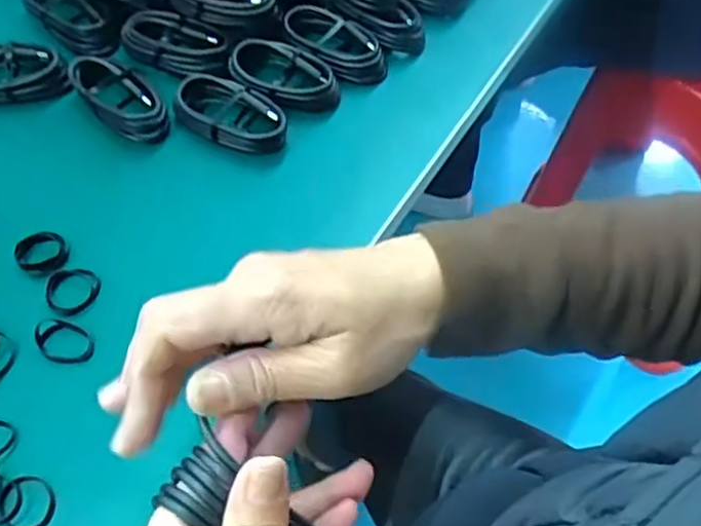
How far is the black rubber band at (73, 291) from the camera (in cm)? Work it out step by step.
Edge pixels: (45, 292), (99, 292)
Physical span ≈ 3.0 cm
Apparent span = 99 - 45 = 54 px
Focal length ≈ 710 px
Distance from the camera = focal length * physical span / apparent span = 710 * 3.0 / 54 = 39.4 cm
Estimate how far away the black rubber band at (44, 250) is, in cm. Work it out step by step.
Edge pixels: (14, 253), (69, 253)
Physical span ≈ 3.1 cm
Apparent span = 69 - 14 = 55 px
Distance from the camera = focal length * physical span / apparent span = 710 * 3.1 / 55 = 40.0 cm
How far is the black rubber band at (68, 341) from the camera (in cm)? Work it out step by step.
Edge pixels: (35, 342), (94, 342)
Physical span ≈ 3.2 cm
Apparent span = 94 - 35 = 59 px
Distance from the camera = focal length * physical span / apparent span = 710 * 3.2 / 59 = 38.5 cm
